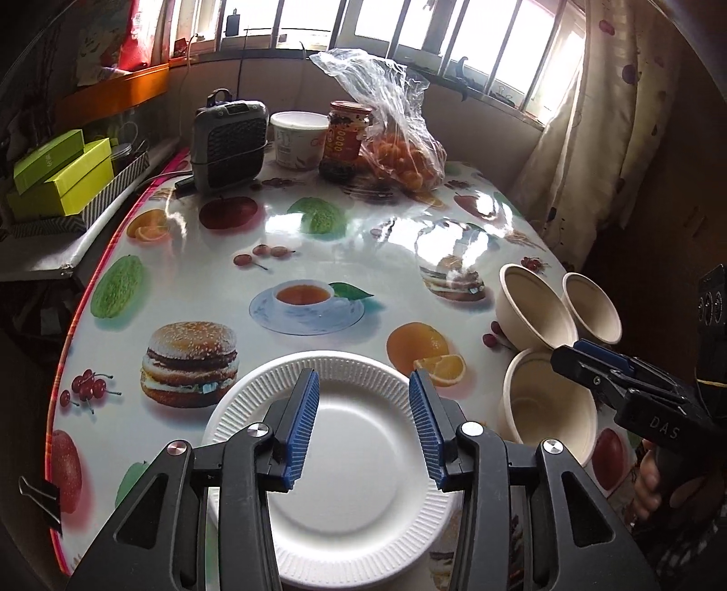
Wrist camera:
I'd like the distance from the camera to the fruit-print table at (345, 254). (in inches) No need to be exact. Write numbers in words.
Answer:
Thirteen inches
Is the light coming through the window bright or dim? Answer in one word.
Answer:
Bright
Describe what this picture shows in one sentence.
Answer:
A gripper is held over a white plate on a table covered with food-print patterns, with beige bowls on the right and a jar, a tub, a plastic bag and a dark boxy device near a barred window at the back.
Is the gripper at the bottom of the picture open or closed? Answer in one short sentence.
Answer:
The gripper is open.
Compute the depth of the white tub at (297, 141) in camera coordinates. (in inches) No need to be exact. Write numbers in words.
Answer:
Sixteen inches
